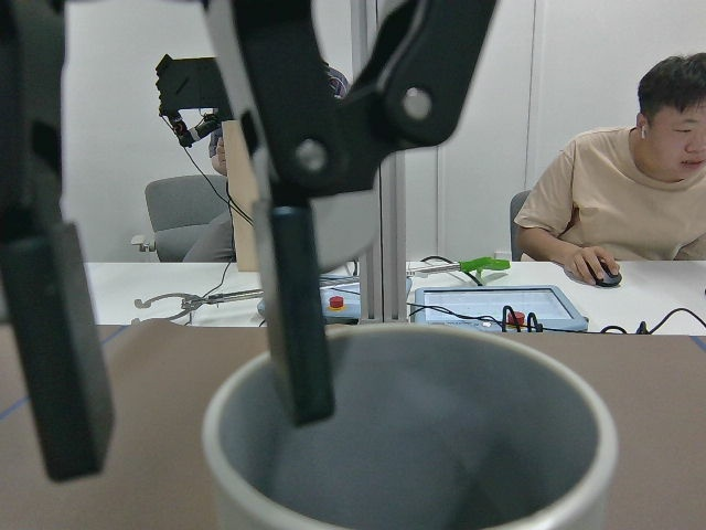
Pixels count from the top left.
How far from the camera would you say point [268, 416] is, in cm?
About 12.5 cm.
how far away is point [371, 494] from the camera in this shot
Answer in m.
Roughly 0.152 m.
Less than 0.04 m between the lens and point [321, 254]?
no
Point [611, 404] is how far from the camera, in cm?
Looks like 52.5 cm.
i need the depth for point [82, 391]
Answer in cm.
Close to 9.0 cm.
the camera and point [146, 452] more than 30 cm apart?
yes
